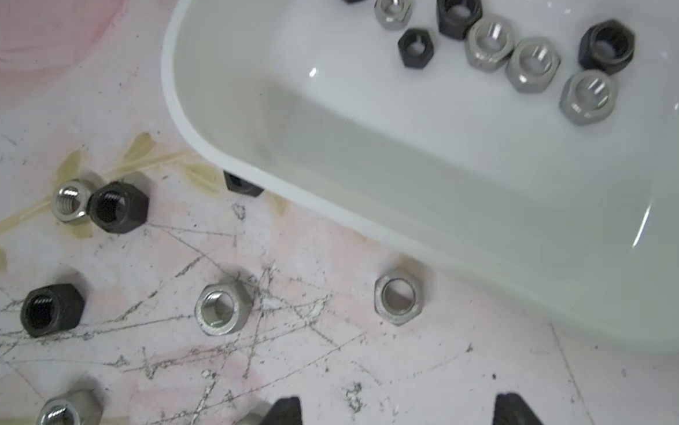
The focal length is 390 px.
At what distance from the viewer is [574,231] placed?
187 millimetres

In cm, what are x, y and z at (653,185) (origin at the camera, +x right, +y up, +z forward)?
(16.4, 1.3, 18.2)

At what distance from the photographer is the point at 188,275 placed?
22.7 cm

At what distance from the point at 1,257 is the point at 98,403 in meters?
0.098

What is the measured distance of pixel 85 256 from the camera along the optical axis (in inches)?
9.48

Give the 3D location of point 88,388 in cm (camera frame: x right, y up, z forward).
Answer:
(-13.0, -8.6, 23.0)

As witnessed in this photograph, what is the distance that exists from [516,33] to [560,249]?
0.114 metres

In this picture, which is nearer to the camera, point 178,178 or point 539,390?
point 539,390

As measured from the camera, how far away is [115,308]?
23.3cm

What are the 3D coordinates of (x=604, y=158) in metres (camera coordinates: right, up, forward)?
(0.141, 0.027, 0.188)

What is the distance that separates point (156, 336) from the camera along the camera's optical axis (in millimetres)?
226

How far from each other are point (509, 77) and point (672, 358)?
155mm

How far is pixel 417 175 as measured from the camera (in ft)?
0.680

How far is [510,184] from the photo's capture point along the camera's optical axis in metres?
0.197

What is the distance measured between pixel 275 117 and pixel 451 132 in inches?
3.93

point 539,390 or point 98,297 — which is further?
point 98,297

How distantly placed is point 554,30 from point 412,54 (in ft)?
0.268

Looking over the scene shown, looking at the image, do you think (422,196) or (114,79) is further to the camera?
(114,79)

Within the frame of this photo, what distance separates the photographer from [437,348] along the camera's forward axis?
0.195 m

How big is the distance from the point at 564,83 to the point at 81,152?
279 millimetres

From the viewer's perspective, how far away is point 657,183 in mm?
182
